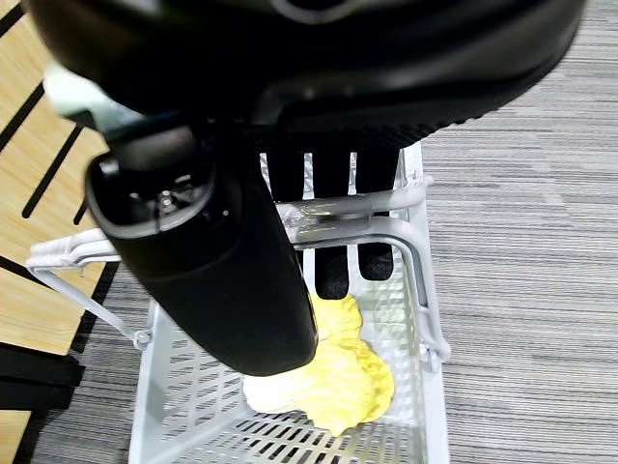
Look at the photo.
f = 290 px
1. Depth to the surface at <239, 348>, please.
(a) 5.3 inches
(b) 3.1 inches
(b)
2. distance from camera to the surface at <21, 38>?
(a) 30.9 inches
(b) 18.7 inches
(b)
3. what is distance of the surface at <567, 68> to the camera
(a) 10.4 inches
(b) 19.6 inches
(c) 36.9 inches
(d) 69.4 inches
(c)
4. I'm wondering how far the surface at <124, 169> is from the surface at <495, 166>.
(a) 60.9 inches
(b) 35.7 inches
(b)
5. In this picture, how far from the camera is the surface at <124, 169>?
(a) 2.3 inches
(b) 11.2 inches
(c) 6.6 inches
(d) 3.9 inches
(a)
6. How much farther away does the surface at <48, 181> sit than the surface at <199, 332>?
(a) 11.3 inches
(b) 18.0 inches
(b)
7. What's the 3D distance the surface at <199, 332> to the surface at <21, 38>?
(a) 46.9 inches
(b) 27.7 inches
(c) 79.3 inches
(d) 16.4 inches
(b)
